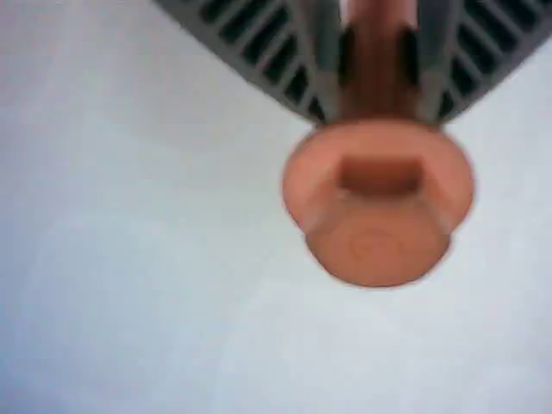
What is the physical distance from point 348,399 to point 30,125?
0.840 feet

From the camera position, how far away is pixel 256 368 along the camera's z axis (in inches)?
9.93

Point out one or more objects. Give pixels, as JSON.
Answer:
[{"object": "orange bolt", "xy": [376, 208]}]

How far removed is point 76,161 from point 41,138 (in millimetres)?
20

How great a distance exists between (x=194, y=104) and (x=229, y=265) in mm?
94

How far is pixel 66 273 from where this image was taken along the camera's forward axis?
223mm

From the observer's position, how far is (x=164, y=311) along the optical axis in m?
0.23

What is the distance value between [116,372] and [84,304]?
0.159ft

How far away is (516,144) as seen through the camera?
239 millimetres

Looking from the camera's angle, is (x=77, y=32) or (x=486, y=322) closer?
(x=77, y=32)

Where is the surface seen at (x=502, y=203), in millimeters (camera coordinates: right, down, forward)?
(148, 1, 248)

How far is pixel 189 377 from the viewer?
24.7cm

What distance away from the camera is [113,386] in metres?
0.24

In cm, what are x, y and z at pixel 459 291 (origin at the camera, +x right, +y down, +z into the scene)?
(12.6, 5.9, 25.9)

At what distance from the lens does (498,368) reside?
278mm

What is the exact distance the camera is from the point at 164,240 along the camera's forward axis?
0.23 metres
